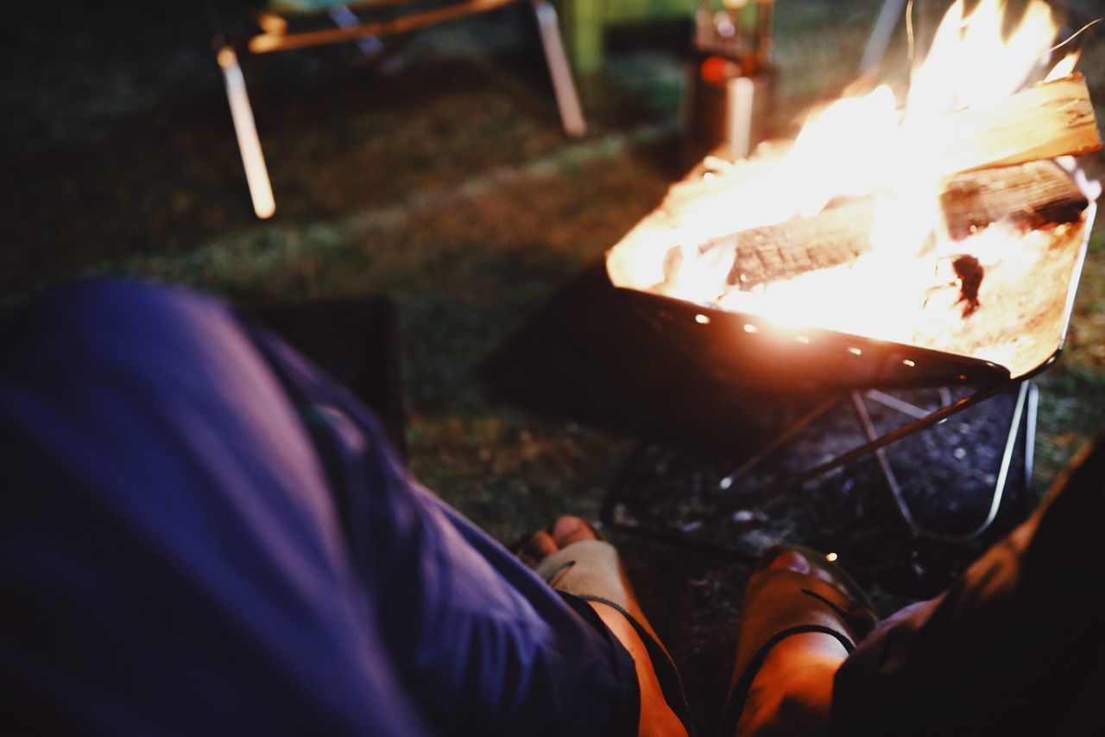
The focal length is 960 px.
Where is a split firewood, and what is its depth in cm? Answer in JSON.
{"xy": [855, 221], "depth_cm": 83.3}
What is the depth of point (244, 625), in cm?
44.4
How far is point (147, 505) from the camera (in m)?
0.44
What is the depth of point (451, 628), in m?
0.55
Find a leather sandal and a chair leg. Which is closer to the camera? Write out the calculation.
Leather sandal: at (618, 594), depth ≈ 80.2 cm
Chair leg: at (247, 135), depth ≈ 137.6 cm
Depths: 80.2 < 137.6
Closer to the camera: leather sandal
